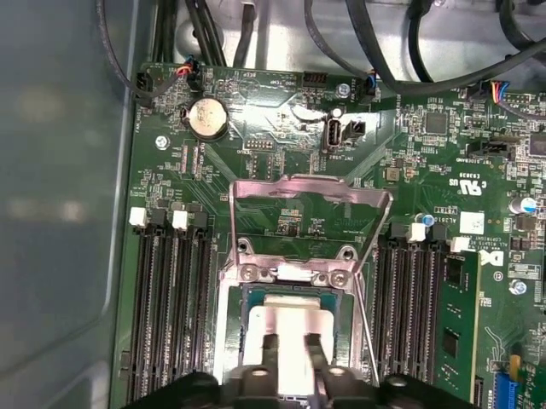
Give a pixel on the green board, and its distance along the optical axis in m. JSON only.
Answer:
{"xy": [281, 119], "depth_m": 0.182}

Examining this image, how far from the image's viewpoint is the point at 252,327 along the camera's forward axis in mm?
169

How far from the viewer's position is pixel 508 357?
0.179m

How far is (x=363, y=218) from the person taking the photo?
180 millimetres

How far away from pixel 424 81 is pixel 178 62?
143 millimetres

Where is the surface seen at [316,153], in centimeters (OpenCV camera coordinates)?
(2.4, -3.0, 18.2)

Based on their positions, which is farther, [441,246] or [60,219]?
[441,246]

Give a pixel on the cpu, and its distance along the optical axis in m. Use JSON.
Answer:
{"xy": [286, 318], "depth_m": 0.169}

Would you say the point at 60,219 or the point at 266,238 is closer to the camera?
the point at 60,219

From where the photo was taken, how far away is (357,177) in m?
0.181

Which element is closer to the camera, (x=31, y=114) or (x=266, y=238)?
(x=31, y=114)

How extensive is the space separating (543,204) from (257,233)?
0.515 ft

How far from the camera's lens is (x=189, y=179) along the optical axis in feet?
0.590

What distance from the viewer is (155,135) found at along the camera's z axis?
0.591ft

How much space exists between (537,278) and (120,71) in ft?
0.774

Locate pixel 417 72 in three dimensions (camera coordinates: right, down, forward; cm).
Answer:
(8.3, -7.8, 19.2)

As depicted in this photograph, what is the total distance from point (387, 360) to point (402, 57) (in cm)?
17.1

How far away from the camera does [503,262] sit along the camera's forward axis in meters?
0.181

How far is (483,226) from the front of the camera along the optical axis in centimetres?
18.1
